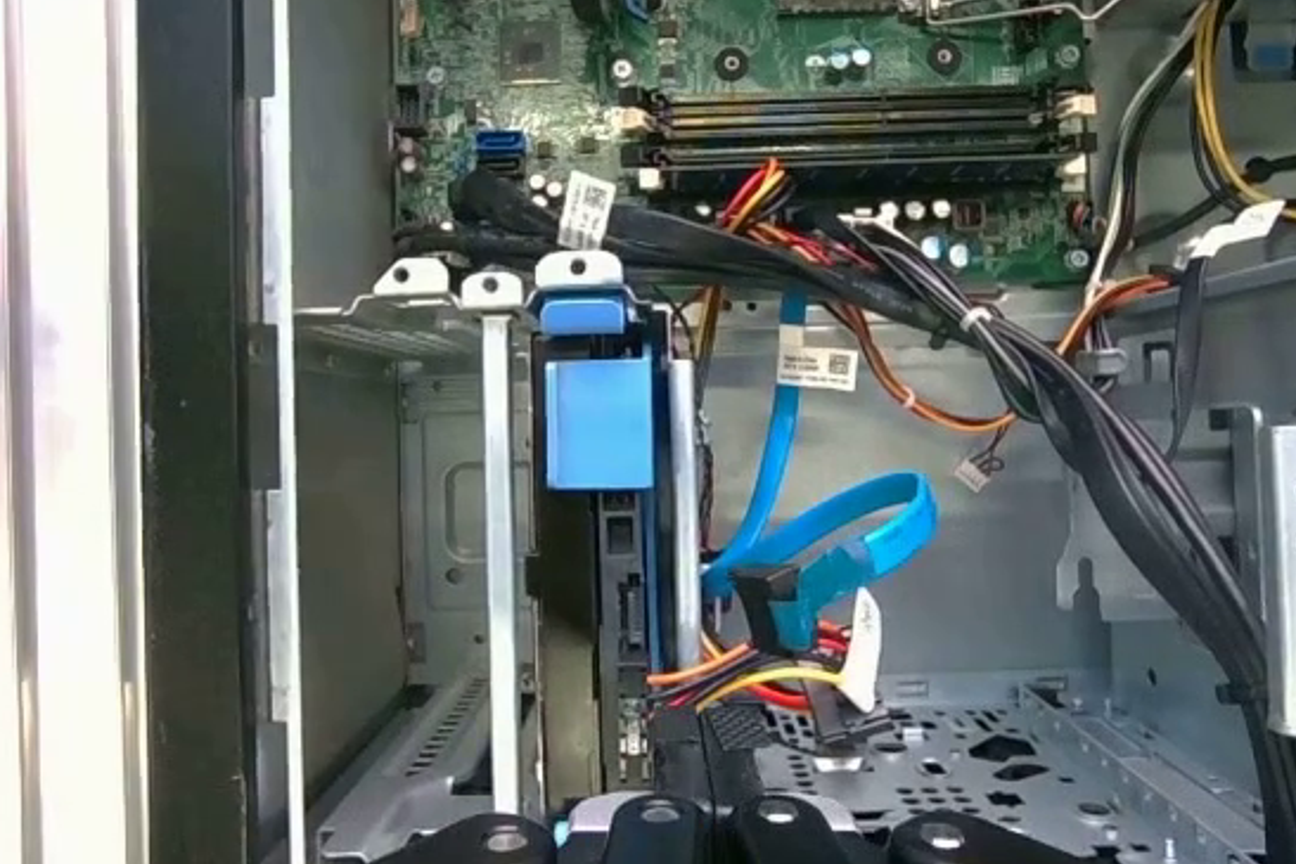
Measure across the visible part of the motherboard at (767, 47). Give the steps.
Physical span ≈ 24.2 cm
Edges: (396, 47), (1083, 47)
Span in the image = 1083 - 396 = 687 px
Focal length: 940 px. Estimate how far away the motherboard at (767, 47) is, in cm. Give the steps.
Depth = focal length · physical span / span in the image = 940 · 24.2 / 687 = 33.1 cm
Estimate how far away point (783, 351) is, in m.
0.290
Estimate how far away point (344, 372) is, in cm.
28.1
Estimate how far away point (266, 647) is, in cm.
17.9
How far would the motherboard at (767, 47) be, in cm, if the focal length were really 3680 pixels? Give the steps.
Depth = focal length · physical span / span in the image = 3680 · 24.2 / 687 = 129.6 cm
